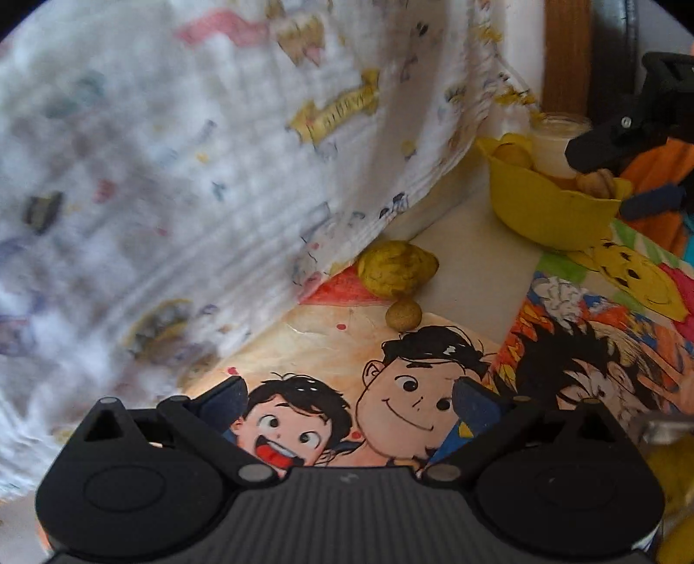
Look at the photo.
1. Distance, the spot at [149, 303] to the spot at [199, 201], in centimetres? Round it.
About 5 cm
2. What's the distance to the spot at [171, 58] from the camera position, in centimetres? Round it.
About 8 cm
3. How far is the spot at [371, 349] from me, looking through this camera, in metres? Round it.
About 0.25 m
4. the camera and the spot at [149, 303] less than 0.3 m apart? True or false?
True
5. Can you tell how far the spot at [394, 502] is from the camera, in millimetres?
About 48 mm
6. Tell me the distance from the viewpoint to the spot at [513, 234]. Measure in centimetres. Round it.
About 36 cm
